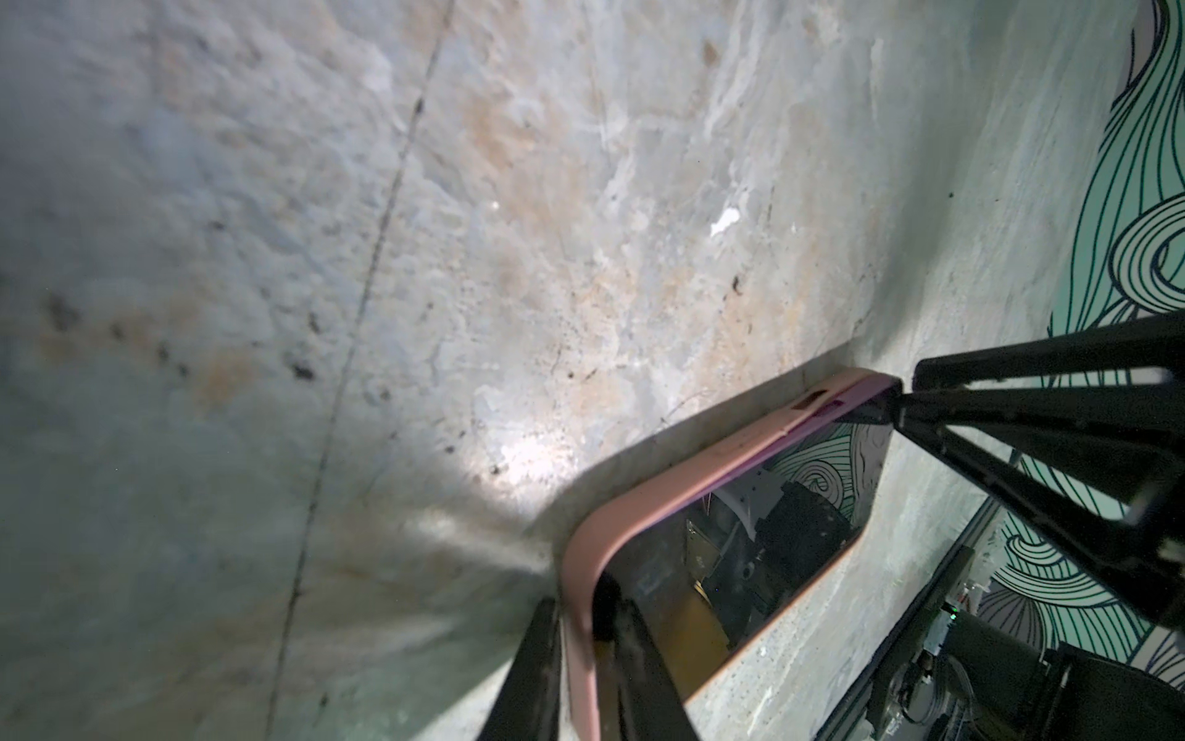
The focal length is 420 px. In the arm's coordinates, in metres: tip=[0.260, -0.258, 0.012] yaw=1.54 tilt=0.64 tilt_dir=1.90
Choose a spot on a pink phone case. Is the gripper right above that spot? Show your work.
Pink phone case: at (640, 506)
Where the gripper would land: (580, 622)
Error right in the image ≈ 0.015 m
Error up in the image ≈ 0.023 m
Image right, in the arm's axes = (cos(yaw), sin(yaw)) = (cos(1.54), sin(1.54)) = (0.031, 1.000)
Image up, in the arm's axes = (-sin(yaw), cos(yaw)) = (-1.000, 0.031)
Move = error right × image right + error up × image up = 0.015 × (0.031, 1.000) + 0.023 × (-1.000, 0.031) = (-0.023, 0.016) m
New position = tip + move = (0.260, -0.258) + (-0.023, 0.016) = (0.237, -0.242) m
Length of the move = √((-0.023)² + 0.016²) = 0.028 m
Lined up (within 0.02 m)? 0.028 ≥ 0.02, so no
